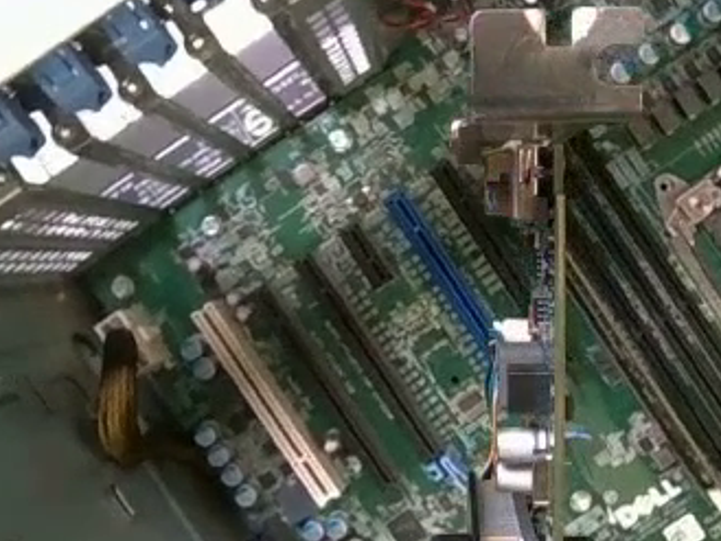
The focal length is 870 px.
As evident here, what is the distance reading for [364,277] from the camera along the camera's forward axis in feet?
1.075

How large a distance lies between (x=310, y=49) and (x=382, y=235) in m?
0.089

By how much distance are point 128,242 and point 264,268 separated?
5.3cm

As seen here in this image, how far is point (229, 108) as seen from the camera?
0.270 m

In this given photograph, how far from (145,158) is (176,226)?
0.239ft

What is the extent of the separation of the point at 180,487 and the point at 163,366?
0.046m

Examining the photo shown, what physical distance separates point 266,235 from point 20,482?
13.0 cm

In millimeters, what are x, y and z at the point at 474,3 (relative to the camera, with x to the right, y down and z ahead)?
(42, -98, 317)

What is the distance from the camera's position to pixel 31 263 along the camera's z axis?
0.291 meters

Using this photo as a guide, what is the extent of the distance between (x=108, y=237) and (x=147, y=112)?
0.095 m

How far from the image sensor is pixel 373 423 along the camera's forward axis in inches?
12.90

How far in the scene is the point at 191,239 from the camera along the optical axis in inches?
13.26

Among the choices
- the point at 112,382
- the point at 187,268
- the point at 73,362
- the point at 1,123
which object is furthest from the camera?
the point at 187,268

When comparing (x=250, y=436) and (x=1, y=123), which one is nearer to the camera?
(x=1, y=123)

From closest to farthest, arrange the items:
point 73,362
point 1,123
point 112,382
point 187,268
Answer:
point 1,123 → point 112,382 → point 73,362 → point 187,268

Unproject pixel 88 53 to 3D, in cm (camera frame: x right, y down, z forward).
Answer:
(-6.7, -5.4, 22.2)

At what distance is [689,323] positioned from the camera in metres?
0.312

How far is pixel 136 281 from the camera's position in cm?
33.9

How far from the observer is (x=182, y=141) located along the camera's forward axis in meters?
0.273

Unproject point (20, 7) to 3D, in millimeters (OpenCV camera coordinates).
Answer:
(-69, -54, 184)

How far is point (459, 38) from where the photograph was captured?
31.5 cm

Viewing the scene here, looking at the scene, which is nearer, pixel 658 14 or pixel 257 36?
pixel 257 36
